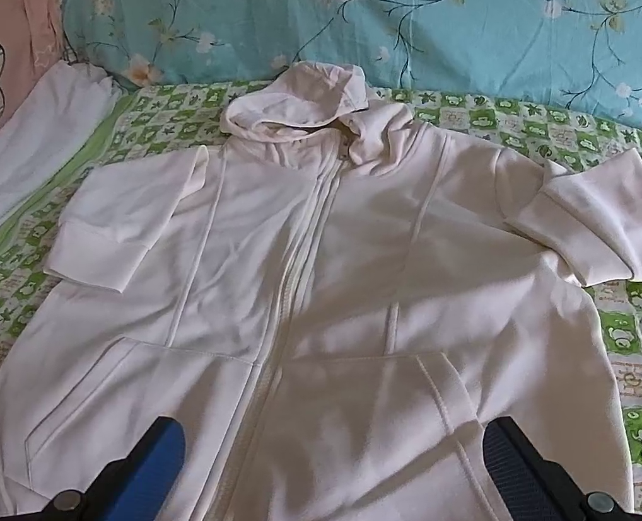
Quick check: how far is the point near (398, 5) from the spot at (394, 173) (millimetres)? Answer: 286
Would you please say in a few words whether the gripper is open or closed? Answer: The gripper is open.
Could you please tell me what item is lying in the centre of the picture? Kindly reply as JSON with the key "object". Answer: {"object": "zip-up hoodie"}
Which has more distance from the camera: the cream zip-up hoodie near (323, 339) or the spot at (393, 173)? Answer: spot at (393, 173)
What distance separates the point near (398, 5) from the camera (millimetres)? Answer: 487
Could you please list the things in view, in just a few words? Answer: Pale hoodie, green patterned bedding, blue floral fabric, white cloth, pink fabric, gripper fingers
